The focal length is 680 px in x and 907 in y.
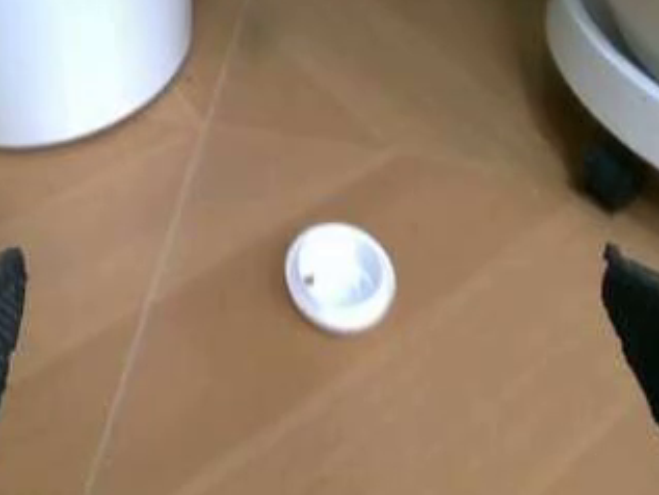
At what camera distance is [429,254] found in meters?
0.624

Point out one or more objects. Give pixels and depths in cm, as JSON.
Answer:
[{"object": "white disc", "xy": [341, 275], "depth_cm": 57.9}]

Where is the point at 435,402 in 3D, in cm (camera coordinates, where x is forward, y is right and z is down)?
(53.4, 8.0, 9.0)

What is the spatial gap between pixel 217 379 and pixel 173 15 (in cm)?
33.6

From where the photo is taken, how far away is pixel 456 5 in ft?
2.859

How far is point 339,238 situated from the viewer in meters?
0.598

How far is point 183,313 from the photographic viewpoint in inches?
22.15

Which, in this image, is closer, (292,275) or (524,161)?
(292,275)

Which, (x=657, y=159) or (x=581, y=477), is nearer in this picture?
(x=581, y=477)

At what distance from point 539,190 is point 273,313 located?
0.288 meters

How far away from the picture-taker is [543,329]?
58.5 centimetres

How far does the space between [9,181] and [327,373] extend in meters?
0.356

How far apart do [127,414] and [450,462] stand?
0.805 feet

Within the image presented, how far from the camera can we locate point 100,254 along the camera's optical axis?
0.591m

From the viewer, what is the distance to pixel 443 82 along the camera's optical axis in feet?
2.548

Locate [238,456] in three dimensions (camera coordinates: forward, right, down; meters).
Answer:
(0.492, -0.070, 0.117)

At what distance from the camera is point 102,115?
2.213 ft

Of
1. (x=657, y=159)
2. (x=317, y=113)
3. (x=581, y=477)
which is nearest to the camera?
(x=581, y=477)
